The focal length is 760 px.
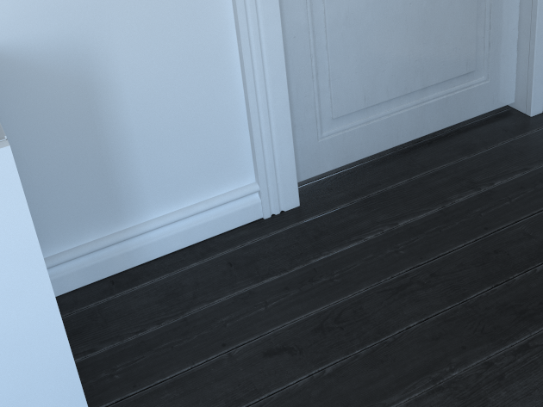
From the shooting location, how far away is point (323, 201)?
7.61ft

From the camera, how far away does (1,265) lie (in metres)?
1.35

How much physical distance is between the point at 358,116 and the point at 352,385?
941mm

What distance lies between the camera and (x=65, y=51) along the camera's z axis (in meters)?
1.79

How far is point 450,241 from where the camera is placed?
6.87 ft

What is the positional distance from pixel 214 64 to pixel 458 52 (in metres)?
0.90

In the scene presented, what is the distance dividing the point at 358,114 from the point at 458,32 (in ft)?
1.40

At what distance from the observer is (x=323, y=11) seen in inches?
84.0

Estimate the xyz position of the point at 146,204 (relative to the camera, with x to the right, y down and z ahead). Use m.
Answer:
(-0.34, 0.00, 2.09)

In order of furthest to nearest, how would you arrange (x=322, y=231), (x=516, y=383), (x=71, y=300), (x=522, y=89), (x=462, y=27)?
(x=522, y=89)
(x=462, y=27)
(x=322, y=231)
(x=71, y=300)
(x=516, y=383)

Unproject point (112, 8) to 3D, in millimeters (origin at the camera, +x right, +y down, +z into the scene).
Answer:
(-383, -469, 1786)

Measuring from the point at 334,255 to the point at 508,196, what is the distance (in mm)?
567

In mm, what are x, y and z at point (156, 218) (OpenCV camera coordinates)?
(-319, 38, 2126)

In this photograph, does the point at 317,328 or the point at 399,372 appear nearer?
the point at 399,372

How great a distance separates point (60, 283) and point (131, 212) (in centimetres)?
26

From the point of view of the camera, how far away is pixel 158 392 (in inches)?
69.4

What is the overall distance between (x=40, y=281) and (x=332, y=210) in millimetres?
1071

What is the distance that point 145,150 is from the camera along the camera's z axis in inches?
79.2

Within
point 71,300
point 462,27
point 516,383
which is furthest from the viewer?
point 462,27

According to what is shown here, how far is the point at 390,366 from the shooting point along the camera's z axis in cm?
176

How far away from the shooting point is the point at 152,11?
1836mm

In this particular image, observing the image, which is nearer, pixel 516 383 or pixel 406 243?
pixel 516 383
